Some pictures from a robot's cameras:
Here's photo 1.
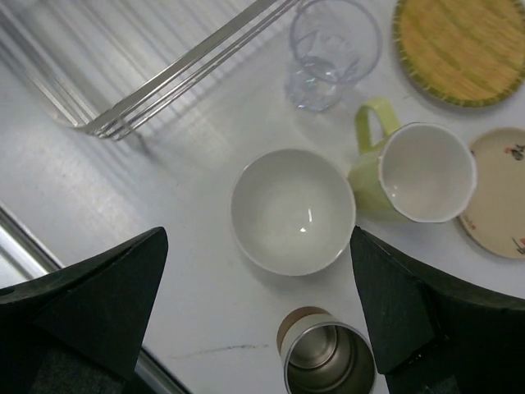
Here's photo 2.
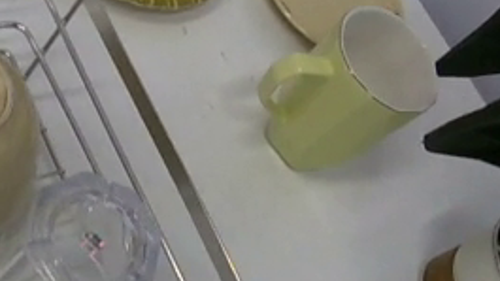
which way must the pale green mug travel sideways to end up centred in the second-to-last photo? left
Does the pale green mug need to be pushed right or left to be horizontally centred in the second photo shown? left
